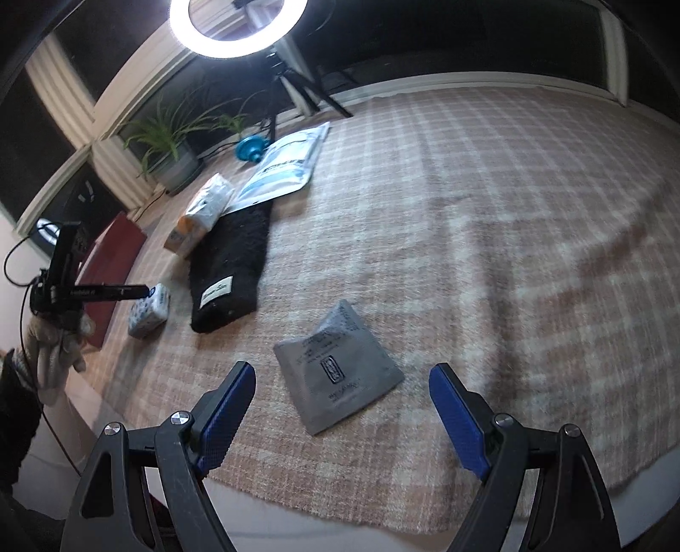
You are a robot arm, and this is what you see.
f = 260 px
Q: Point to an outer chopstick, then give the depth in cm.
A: No outer chopstick in view.
